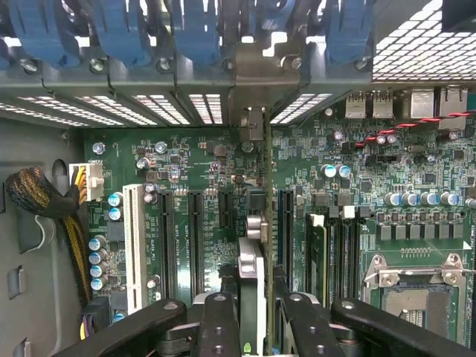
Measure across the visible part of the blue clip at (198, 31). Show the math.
Real size ~ 1.2 cm
Edge pixels: (173, 34), (216, 30)
Size in pixels = sqrt((216 - 173)**2 + (34 - 30)**2) = 43 px
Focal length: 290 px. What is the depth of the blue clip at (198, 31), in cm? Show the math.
Depth = focal length * real size / size in pixels = 290 * 1.2 / 43 = 8.1 cm
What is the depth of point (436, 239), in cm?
20.8
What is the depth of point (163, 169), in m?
0.199
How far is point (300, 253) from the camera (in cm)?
20.5
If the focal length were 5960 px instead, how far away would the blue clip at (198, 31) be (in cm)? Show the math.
Depth = focal length * real size / size in pixels = 5960 * 1.2 / 43 = 166.3 cm
